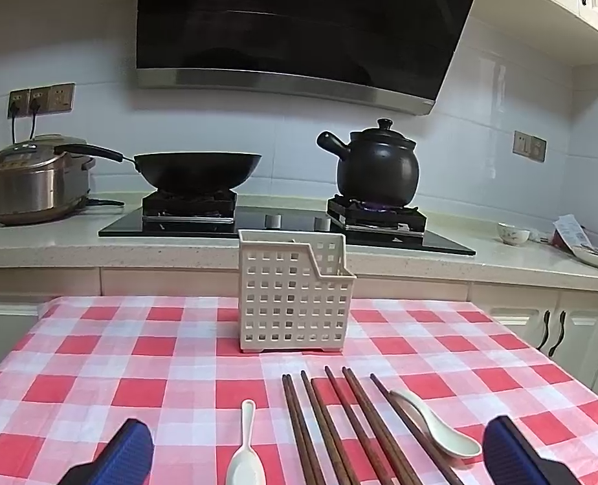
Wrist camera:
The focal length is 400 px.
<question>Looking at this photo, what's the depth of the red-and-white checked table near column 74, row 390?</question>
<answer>around 37.0 centimeters</answer>
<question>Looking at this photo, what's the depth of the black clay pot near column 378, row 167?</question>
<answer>around 93.7 centimeters</answer>
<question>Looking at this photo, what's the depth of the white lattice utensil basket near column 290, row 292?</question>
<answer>around 49.4 centimeters</answer>
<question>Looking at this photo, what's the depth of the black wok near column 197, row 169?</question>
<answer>around 84.1 centimeters</answer>
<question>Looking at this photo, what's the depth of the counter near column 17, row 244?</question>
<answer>around 62.9 centimeters</answer>
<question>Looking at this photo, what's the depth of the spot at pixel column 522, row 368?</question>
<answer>around 50.5 centimeters</answer>
